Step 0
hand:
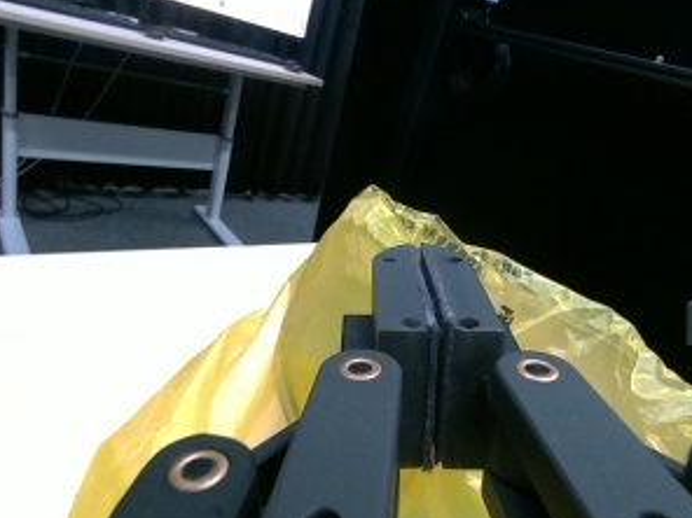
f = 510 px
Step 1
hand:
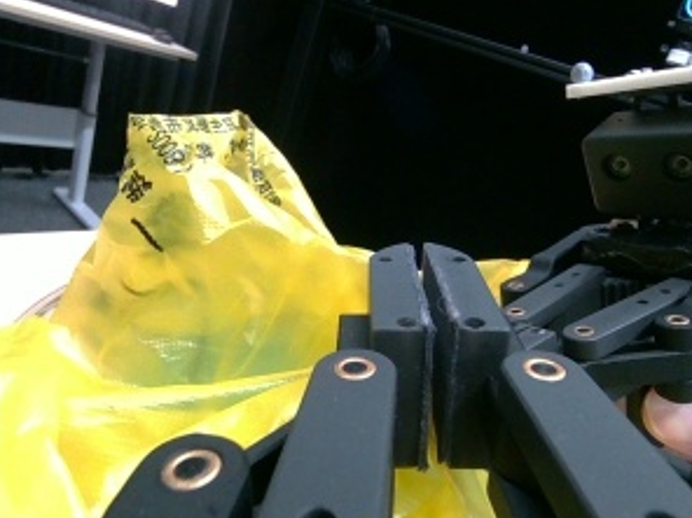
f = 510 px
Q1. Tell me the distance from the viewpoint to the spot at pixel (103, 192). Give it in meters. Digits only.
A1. 2.39

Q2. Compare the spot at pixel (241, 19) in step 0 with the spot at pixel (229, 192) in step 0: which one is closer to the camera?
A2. spot at pixel (241, 19) in step 0

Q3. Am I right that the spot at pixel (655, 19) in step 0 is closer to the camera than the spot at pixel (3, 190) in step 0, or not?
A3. yes

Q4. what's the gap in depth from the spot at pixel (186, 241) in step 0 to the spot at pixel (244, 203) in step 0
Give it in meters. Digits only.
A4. 0.55

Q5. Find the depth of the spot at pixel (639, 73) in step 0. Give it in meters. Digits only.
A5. 1.18

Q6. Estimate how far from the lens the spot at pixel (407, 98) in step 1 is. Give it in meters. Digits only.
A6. 1.54

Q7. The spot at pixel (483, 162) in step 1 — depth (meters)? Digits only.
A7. 1.41

